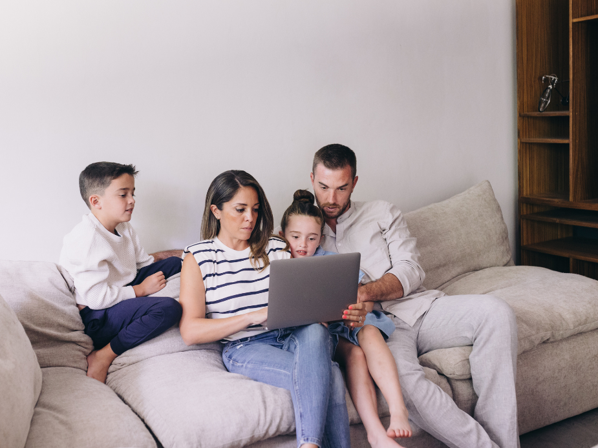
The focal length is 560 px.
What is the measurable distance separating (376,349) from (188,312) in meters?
0.60

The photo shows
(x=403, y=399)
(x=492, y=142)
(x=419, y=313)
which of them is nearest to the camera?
(x=403, y=399)

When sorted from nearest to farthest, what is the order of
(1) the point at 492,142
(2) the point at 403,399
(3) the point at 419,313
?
(2) the point at 403,399 < (3) the point at 419,313 < (1) the point at 492,142

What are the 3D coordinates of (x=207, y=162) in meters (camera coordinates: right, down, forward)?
(-0.38, -0.26, 2.33)

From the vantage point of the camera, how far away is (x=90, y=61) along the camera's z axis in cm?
208

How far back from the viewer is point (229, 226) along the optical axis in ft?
6.16

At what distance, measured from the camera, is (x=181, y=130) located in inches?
89.4

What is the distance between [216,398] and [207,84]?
1.32 metres

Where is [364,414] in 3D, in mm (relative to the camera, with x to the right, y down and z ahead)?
(192, 553, 1626)

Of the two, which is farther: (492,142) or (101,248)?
(492,142)

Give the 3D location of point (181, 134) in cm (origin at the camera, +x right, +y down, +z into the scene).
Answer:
(-48, -37, 227)

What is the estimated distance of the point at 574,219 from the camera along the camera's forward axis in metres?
2.90

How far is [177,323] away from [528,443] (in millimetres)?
1304

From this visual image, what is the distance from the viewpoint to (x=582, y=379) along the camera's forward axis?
6.87ft

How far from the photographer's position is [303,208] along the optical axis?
2.00m

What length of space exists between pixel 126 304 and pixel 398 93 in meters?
1.70

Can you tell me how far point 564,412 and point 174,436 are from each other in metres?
1.47

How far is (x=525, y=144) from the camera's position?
10.3ft

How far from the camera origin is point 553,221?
3009 millimetres

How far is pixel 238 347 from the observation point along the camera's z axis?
5.92 feet

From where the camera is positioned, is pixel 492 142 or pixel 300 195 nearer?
pixel 300 195

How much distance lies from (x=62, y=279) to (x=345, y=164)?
108 cm
